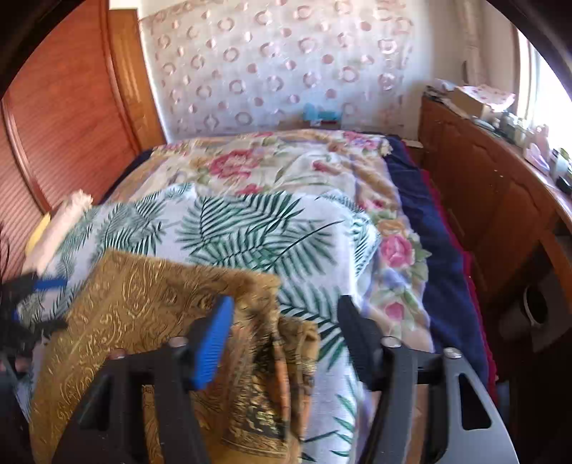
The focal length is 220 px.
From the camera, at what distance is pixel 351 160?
837 mm

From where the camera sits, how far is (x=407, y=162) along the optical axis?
0.821m

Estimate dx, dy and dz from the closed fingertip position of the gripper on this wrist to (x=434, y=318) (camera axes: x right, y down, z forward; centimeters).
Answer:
(30.4, 11.7, 23.5)

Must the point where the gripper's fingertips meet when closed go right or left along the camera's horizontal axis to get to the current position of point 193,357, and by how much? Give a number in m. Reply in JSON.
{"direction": "left", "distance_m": 0.033}

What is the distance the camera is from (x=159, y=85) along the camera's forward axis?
1457 mm

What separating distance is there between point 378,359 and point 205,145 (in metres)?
1.282

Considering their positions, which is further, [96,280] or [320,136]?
[320,136]

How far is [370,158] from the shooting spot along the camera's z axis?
845 millimetres

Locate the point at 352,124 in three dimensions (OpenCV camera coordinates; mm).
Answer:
(558, -994, 1599)

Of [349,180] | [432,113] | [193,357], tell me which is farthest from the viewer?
[432,113]

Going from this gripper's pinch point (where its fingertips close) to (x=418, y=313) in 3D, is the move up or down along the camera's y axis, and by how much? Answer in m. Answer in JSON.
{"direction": "down", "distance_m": 0.103}

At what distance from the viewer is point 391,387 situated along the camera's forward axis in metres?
0.052

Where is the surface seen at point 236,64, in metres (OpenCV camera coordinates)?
(-0.402, -1.472, 1.342)

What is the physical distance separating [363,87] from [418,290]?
5.475 feet

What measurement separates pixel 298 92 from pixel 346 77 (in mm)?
417

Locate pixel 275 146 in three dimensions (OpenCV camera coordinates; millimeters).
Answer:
(-49, -465, 982)

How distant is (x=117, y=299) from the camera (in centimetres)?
15.2

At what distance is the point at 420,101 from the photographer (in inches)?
51.88

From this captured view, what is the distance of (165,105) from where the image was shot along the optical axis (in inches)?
63.85

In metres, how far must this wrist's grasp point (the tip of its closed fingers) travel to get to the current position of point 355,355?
0.057

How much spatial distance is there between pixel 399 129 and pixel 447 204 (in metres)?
0.793

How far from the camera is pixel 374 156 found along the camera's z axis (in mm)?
859

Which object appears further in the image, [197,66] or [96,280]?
[197,66]

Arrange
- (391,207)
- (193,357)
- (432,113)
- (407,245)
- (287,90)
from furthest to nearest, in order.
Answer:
1. (287,90)
2. (432,113)
3. (391,207)
4. (407,245)
5. (193,357)

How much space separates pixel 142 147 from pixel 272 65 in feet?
3.811

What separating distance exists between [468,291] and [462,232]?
36.44 inches

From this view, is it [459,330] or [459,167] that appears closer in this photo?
[459,330]
